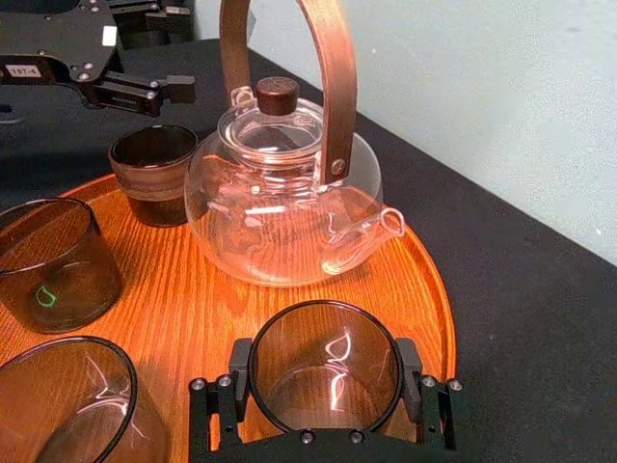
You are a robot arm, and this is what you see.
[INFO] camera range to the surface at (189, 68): 0.60 metres
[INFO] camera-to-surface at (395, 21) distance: 0.40 metres
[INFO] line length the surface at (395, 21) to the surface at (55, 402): 0.43 metres
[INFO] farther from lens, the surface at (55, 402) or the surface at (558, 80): the surface at (558, 80)
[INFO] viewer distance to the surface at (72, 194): 0.32 metres
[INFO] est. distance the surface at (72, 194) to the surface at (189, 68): 0.36 metres
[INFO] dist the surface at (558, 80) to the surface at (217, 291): 0.30 metres
